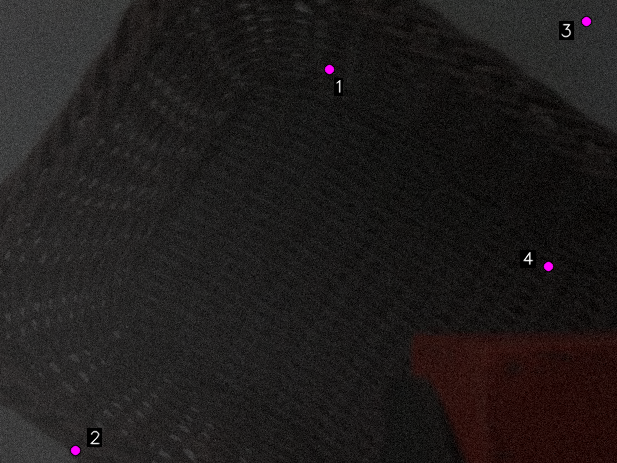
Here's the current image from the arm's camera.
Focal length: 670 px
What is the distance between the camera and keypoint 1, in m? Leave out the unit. 0.266
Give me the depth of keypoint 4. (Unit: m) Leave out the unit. 0.267
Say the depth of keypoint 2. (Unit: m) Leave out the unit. 0.223
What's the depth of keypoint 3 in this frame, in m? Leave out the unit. 0.286
